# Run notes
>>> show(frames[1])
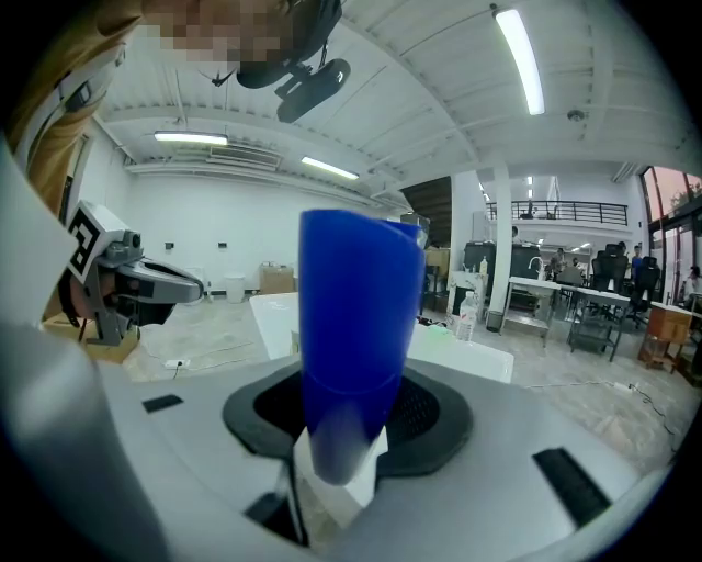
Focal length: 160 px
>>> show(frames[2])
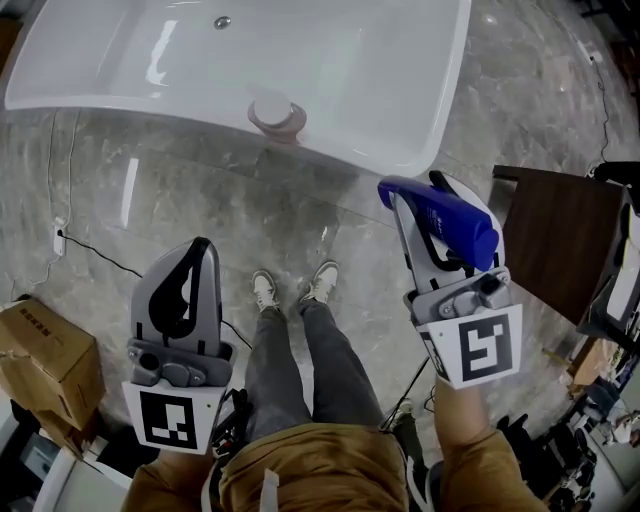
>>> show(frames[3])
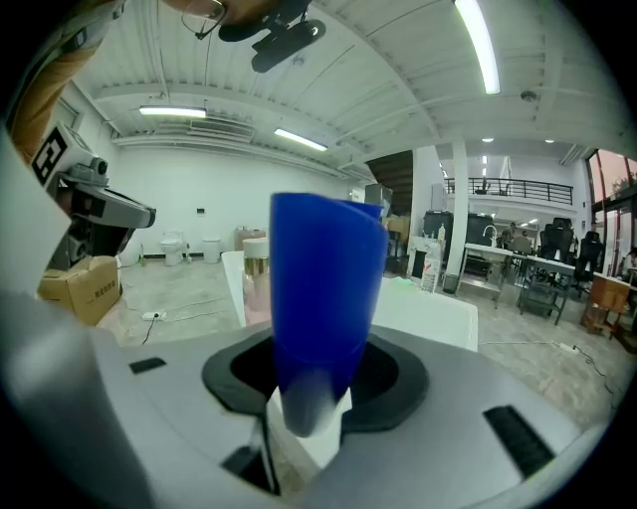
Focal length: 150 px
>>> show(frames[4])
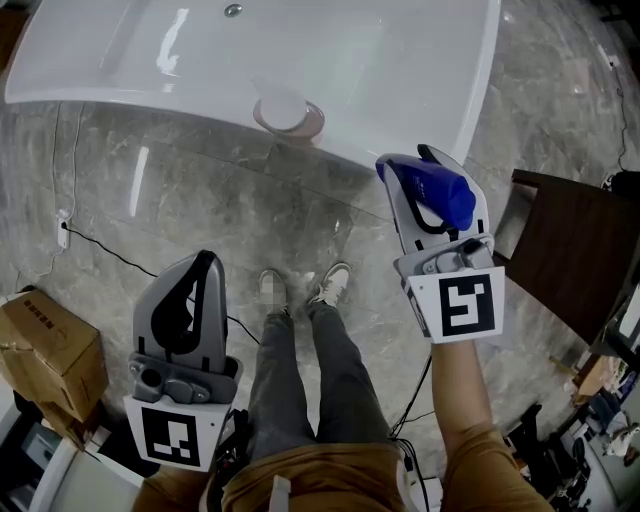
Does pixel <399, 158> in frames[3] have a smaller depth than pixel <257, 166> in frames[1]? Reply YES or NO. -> NO
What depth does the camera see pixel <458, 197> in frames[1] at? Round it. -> 9 ft
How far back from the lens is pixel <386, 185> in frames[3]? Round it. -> 13 ft
